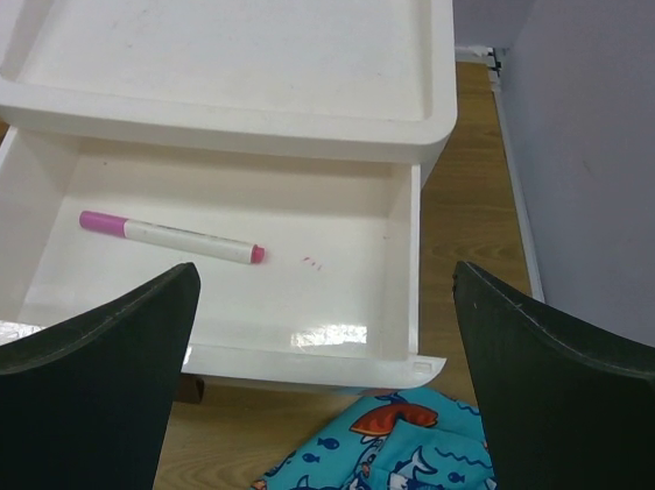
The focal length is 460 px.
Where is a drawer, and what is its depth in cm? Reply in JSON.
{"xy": [322, 315], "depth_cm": 29.9}
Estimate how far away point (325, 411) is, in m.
0.420
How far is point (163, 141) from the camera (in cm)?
25.8
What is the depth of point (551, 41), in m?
0.572
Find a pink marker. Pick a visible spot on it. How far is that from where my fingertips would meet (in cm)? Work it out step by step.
Where the fingertips would meet: pixel (323, 273), depth ≈ 14.9 cm
Pink marker: pixel (241, 251), depth ≈ 30.1 cm
Ahead = object depth - fingertip depth = 30.1 - 14.9 = 15.2 cm
Right of the fingertips ≈ -6.0 cm
Down from the fingertips ≈ 0.6 cm
Distance = √(ahead² + right² + down²) = √(15.2² + (-6.0)² + 0.6²) = 16.4 cm
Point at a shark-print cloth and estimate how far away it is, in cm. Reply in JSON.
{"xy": [415, 438], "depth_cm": 40.5}
